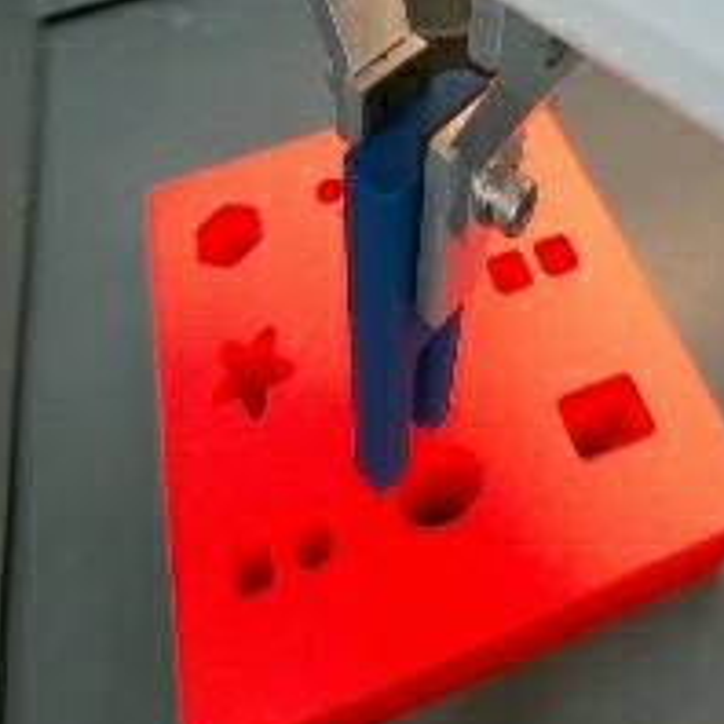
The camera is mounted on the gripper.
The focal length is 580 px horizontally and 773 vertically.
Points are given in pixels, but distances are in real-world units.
The distance of the spot at pixel (612,45) from the spot at pixel (385,440) is about 11 cm.
The vector from the spot at pixel (429,330) to the spot at pixel (597,338) has a length of 13 cm.
Of the spot at pixel (597,338) and the spot at pixel (385,440), the one nearer the lens is the spot at pixel (385,440).
The spot at pixel (38,517) lies at roughly 30 cm from the camera.
Out of the spot at pixel (257,718) and the spot at pixel (656,689), closest to the camera is the spot at pixel (257,718).
